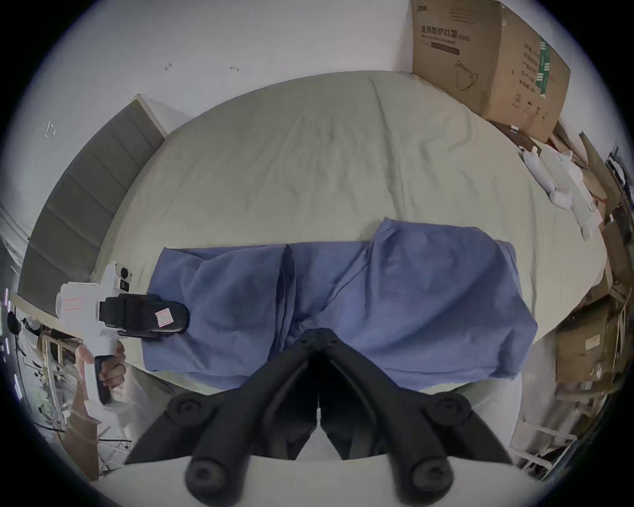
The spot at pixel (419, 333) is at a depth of 16 cm.
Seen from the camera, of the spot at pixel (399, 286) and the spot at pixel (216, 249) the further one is the spot at pixel (216, 249).
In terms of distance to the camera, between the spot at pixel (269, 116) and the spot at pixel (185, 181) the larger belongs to the spot at pixel (269, 116).
